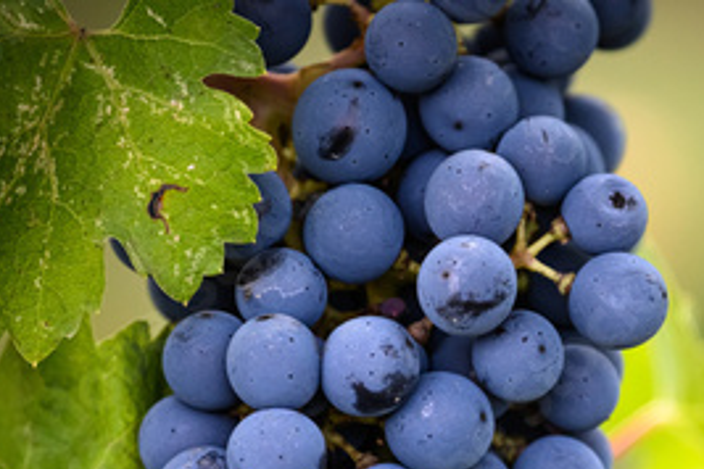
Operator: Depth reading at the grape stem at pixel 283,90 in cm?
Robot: approximately 19.5 cm
